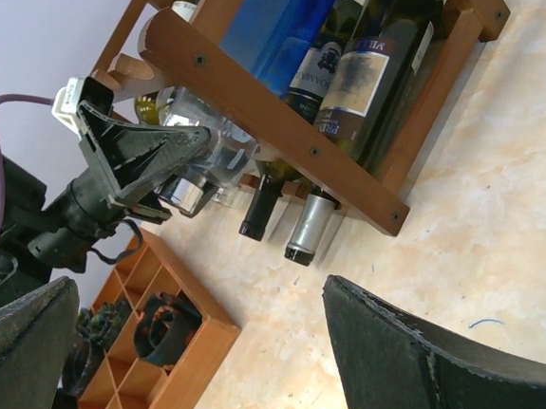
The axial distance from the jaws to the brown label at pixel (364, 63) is 27.9 centimetres.
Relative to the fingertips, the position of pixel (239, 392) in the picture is lower.
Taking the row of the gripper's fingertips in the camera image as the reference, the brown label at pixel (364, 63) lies above it.
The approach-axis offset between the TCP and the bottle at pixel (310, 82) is 32.7 centimetres.
